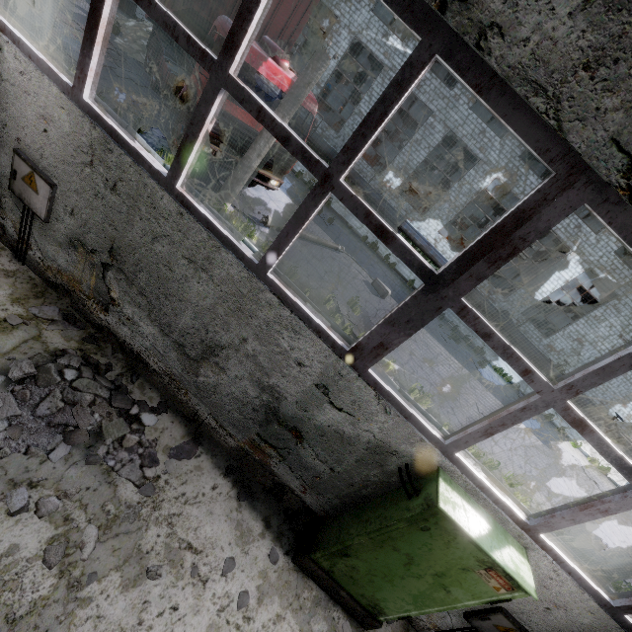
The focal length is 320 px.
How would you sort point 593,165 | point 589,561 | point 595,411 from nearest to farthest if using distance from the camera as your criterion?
point 593,165 < point 589,561 < point 595,411

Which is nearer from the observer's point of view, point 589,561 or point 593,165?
point 593,165

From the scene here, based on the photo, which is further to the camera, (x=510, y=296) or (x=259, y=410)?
(x=510, y=296)

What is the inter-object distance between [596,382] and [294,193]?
548 inches

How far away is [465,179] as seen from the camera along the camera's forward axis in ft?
73.2

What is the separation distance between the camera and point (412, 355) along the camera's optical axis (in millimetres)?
11352

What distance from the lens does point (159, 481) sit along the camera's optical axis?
3.94 meters

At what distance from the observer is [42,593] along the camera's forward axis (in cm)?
283

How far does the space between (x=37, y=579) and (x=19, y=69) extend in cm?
506

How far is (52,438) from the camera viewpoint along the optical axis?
3.54m

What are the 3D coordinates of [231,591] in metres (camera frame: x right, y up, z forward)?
(-0.99, -3.21, 3.69)

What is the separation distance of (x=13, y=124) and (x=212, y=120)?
2.66 metres

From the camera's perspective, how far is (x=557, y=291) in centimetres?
2978

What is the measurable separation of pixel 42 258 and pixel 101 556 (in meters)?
3.83

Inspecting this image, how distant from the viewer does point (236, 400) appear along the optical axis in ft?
13.7

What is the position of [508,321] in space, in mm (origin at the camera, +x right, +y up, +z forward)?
(13248, -375, 21797)

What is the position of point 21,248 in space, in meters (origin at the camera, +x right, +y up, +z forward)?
(-4.14, 0.95, 4.44)

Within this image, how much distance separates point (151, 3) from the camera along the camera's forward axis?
270 centimetres

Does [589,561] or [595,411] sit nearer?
[589,561]

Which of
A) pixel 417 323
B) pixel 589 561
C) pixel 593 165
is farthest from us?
pixel 589 561

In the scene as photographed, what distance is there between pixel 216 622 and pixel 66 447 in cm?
254

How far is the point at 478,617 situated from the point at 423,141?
24972mm

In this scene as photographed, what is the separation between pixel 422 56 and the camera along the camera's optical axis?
7.30ft
